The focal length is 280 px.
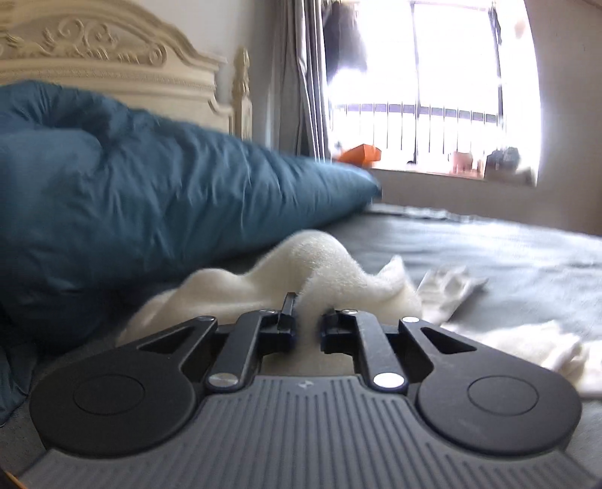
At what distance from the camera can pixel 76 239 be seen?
26.8 cm

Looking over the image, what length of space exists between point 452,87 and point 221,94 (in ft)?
6.034

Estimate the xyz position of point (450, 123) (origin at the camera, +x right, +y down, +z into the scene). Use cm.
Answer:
(120.5, -94.8, 198.3)

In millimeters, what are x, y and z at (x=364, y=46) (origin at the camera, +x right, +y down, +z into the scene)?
(456, -1488, 1791)

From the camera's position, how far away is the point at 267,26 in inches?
61.29

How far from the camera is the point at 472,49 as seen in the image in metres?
1.656

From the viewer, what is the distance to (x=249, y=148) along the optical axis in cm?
70.6

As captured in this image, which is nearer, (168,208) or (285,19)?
(168,208)

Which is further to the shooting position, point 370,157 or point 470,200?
point 370,157

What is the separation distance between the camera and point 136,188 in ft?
1.185

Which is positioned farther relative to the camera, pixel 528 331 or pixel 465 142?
pixel 465 142

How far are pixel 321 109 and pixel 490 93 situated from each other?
4.900 feet

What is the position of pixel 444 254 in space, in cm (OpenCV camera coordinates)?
(32.7, 4.1, 60.8)

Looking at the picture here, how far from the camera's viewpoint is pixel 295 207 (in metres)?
0.651

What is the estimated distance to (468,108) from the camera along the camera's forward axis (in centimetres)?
187.3

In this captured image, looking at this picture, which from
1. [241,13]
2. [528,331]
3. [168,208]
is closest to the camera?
[528,331]

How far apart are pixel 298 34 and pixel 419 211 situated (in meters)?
1.467

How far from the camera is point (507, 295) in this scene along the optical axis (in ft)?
1.311

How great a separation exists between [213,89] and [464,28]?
7.016 feet

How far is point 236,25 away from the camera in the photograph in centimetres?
127.3

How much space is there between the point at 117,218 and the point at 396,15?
2.598m

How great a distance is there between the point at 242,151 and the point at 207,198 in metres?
0.230

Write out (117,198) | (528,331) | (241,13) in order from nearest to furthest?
(528,331) < (117,198) < (241,13)
